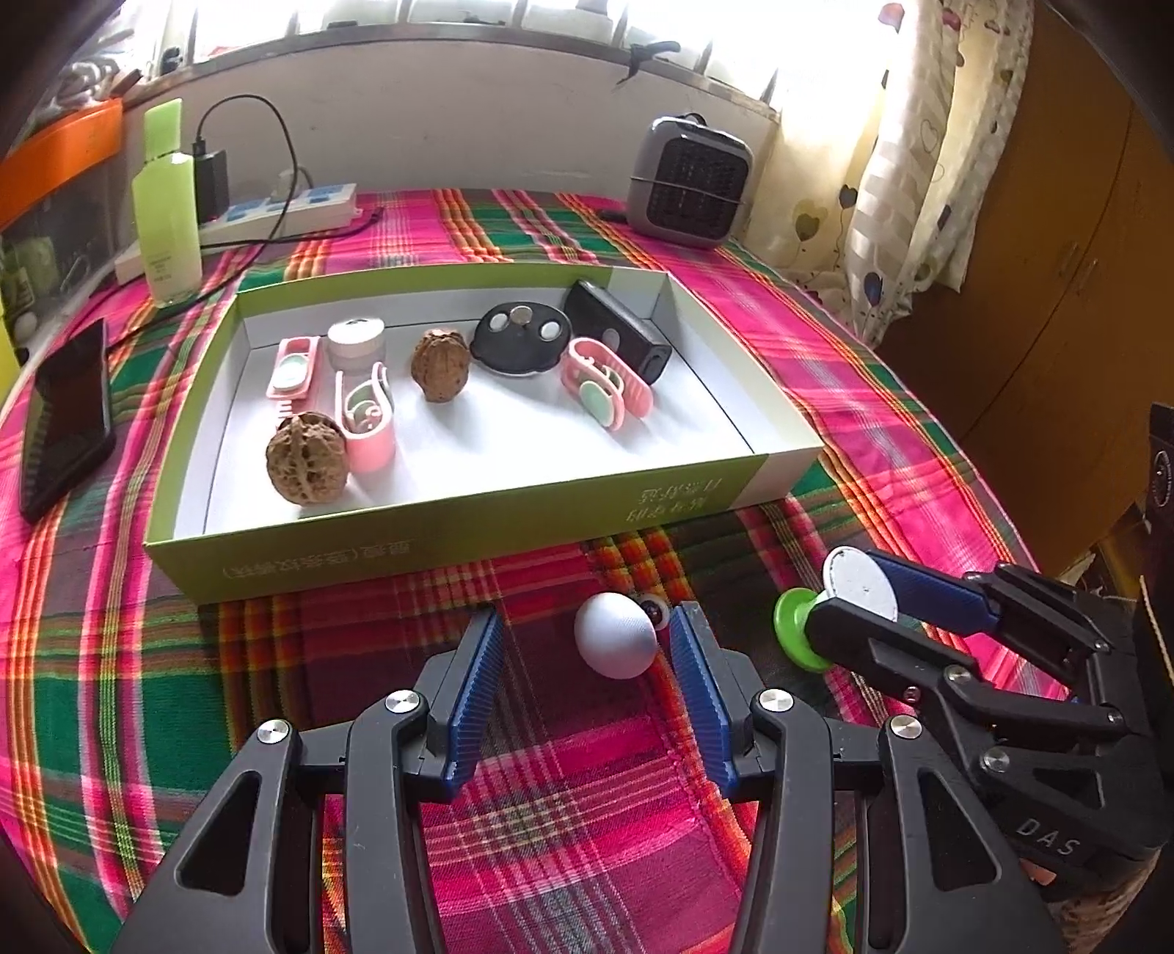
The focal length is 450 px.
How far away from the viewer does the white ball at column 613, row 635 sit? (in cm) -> 11.6 cm
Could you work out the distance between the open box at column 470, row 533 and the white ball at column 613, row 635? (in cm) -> 5.0 cm
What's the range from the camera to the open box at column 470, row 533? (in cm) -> 12.7 cm
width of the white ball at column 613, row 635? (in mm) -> 21 mm
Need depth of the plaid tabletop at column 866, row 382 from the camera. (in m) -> 0.311 m
